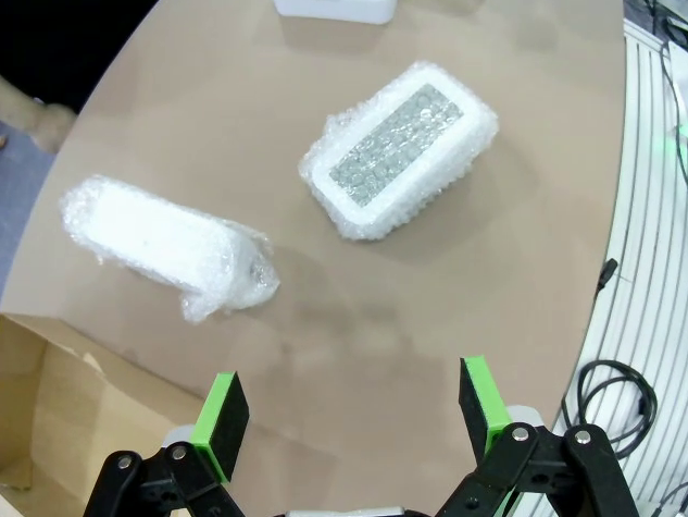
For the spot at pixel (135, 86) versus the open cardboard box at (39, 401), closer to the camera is the open cardboard box at (39, 401).
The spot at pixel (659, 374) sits 413 mm from the camera.
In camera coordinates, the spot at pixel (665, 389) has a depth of 408 mm.
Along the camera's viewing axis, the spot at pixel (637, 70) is 500 mm out.
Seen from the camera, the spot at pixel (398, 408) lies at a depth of 310 mm.
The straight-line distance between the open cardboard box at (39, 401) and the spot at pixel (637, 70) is 997 mm.
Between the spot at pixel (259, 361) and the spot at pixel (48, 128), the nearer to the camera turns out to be the spot at pixel (259, 361).
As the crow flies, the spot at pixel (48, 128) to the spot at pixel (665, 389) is 1027 mm.
